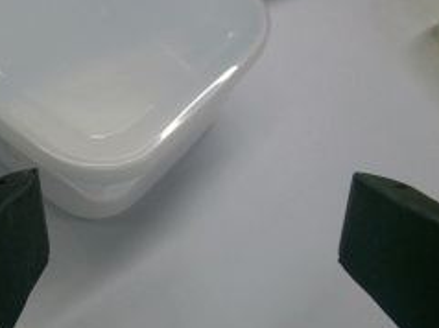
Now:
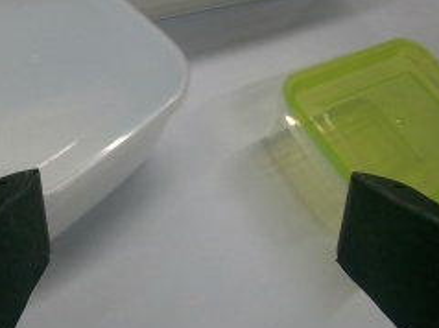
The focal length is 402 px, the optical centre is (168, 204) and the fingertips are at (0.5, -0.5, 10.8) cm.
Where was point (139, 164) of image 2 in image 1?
[210, 123]
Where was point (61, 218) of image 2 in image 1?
[133, 190]
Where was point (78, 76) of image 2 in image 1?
[145, 31]
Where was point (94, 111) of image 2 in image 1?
[167, 70]
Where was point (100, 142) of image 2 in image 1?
[176, 106]
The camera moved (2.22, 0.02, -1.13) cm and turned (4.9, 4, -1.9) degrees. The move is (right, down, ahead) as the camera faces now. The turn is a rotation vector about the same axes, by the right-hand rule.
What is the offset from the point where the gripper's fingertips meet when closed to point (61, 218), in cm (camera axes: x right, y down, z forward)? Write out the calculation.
Match in image 1: (133, 190)
Lens distortion: small
Without the rotation = (133, 190) rotated by (-4.9, -4, 1.9) degrees = (104, 223)
Parallax in x = 104 - 61 = 43 px
Pixels from centre = 104 - 168 = -64 px
Depth = (focal length * move right - pixels from centre * move ahead) / parallax = (402 * 2.22 - (-64) * (-1.13)) / 43 = (892.44 - 72.32) / 43 = 820.12 / 43 = 19.1 cm
Right of the camera = (x - centre x) * depth / focal length = (61 - 168) * 19.1 / 402 = -5.1 cm
Down from the camera = (y - centre y) * depth / focal length = (218 - 204) * 19.1 / 402 = 0.7 cm
From the fingertips = (right, down, depth) - fingertips = (-5.1, 0.7, 19.1) - (0.5, -0.5, 10.8) = (-5.6, 1.2, 8.3) cm
If I closed now, would that point be between the fingertips? no
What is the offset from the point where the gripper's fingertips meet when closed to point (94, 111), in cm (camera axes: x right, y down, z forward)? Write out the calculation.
Match in image 1: (167, 70)
Lens distortion: small
Without the rotation = (167, 70) rotated by (-4.9, -4, 1.9) degrees = (143, 107)
Parallax in x = 143 - 94 = 49 px
Pixels from centre = 143 - 168 = -25 px
Depth = (focal length * move right - pixels from centre * move ahead) / parallax = (402 * 2.22 - (-25) * (-1.13)) / 49 = (892.44 - 28.25) / 49 = 864.19 / 49 = 17.6 cm
Right of the camera = (x - centre x) * depth / focal length = (94 - 168) * 17.6 / 402 = -3.2 cm
Down from the camera = (y - centre y) * depth / focal length = (111 - 204) * 17.6 / 402 = -4.1 cm
From the fingertips = (right, down, depth) - fingertips = (-3.2, -4.1, 17.6) - (0.5, -0.5, 10.8) = (-3.7, -3.6, 6.8) cm
If I closed now, would that point be between the fingertips? no
